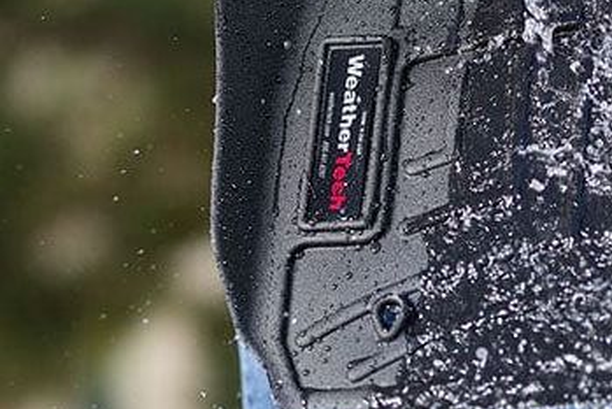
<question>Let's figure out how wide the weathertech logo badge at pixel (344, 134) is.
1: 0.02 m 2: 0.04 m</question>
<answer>2</answer>
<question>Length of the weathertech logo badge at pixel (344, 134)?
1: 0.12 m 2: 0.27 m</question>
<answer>1</answer>
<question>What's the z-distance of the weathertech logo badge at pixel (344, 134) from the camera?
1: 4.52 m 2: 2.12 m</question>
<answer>2</answer>
